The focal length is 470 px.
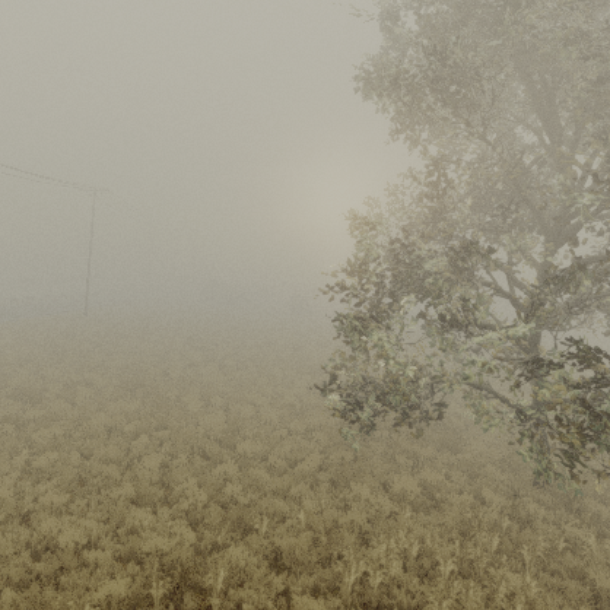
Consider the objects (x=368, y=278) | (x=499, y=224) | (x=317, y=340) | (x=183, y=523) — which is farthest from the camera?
(x=317, y=340)

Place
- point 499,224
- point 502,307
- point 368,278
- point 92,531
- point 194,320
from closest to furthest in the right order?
1. point 92,531
2. point 368,278
3. point 499,224
4. point 194,320
5. point 502,307

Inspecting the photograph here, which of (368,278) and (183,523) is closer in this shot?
(183,523)

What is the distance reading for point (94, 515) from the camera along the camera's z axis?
985cm

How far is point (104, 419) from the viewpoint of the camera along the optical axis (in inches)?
579

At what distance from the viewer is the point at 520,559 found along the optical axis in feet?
32.0

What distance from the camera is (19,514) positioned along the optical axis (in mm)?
9809

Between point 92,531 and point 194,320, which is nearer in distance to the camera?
point 92,531

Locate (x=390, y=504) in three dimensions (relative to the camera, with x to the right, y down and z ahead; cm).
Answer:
(175, 425, 1099)

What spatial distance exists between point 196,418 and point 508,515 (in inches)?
373

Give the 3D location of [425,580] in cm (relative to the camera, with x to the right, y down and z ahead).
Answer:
(192, 453, 868)

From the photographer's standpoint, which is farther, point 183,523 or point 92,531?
point 183,523

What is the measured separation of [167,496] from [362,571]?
507 centimetres

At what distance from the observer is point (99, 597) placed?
7150mm

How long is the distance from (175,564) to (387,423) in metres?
9.63

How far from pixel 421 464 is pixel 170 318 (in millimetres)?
34197

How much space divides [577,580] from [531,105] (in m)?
10.6

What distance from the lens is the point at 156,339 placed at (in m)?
32.7

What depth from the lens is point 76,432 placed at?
44.9ft

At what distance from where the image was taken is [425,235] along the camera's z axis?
11.1 meters

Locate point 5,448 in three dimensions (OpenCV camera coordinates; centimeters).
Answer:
(-833, 396, 1248)
